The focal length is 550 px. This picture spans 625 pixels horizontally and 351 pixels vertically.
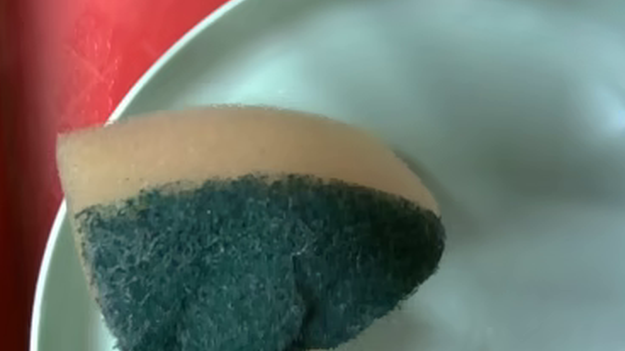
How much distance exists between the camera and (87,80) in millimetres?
121

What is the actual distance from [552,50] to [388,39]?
0.044 m

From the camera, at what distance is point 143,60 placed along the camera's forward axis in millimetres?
124

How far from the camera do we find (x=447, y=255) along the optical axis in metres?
0.150

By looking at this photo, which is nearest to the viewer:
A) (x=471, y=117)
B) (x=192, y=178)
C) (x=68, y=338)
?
(x=192, y=178)

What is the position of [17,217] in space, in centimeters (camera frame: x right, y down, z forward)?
(-6.9, 1.0, 12.2)

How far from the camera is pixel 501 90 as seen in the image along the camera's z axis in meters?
0.145

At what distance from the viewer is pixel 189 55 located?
0.118m

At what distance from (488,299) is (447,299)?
0.012m

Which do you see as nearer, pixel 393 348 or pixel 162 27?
pixel 162 27

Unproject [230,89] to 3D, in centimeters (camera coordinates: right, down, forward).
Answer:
(-2.0, -2.0, 12.7)

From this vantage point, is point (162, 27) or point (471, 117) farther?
point (471, 117)

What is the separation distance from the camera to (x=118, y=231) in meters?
0.068

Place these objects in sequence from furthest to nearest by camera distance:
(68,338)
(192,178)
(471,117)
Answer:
(471,117)
(68,338)
(192,178)

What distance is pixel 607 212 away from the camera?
0.159 m

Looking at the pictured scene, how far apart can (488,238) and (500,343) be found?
0.099 ft

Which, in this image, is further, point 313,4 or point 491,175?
point 491,175

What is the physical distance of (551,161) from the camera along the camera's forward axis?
0.501ft

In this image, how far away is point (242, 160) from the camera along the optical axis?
0.248 ft

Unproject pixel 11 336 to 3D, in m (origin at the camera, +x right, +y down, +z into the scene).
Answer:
(-0.072, 0.039, 0.123)

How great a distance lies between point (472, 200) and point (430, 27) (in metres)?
0.046

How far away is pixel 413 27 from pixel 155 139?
0.259ft
